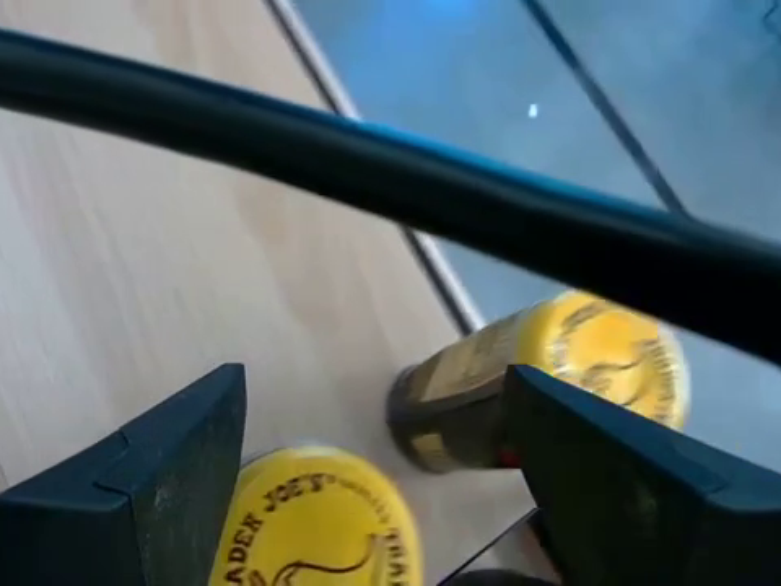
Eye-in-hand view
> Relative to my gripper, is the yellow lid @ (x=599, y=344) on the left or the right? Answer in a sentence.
With the gripper as reference, the yellow lid @ (x=599, y=344) sits to the right.
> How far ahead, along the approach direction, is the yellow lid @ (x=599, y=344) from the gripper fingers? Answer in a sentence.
The fingertips would draw level with the yellow lid @ (x=599, y=344) after a forward move of 3.4 cm.
